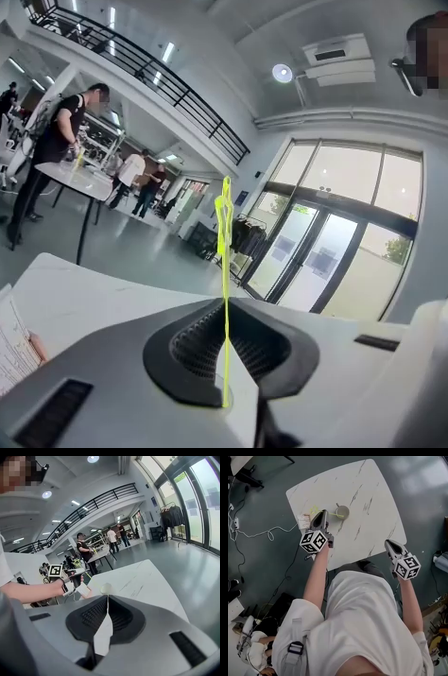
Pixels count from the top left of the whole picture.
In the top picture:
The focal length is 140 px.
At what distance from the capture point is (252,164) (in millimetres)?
4131

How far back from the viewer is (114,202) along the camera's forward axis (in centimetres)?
266.1

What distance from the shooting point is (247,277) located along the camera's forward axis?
3060mm

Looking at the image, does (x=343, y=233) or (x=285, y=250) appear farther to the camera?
(x=285, y=250)

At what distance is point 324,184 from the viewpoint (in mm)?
2796

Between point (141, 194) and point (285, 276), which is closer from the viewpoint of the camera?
point (285, 276)

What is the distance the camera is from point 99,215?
1735mm

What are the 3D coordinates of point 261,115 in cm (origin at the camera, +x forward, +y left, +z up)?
(424.3, -129.9, 377.9)

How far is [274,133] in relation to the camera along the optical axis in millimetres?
4082

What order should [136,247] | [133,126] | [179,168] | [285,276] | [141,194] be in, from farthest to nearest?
1. [179,168]
2. [133,126]
3. [141,194]
4. [285,276]
5. [136,247]

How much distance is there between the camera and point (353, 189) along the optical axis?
231.1 cm

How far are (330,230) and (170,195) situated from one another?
5697 millimetres

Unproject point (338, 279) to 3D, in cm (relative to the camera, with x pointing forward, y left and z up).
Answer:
(195.2, -194.9, -92.7)

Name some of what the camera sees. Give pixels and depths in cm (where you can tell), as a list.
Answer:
- thin yellow star stick (224, 241)
- white table (99, 291): 27.2 cm

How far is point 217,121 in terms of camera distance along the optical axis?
11.996ft

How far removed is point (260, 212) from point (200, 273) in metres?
2.13

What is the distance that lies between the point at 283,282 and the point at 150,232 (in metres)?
3.10

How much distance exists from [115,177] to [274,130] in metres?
4.76
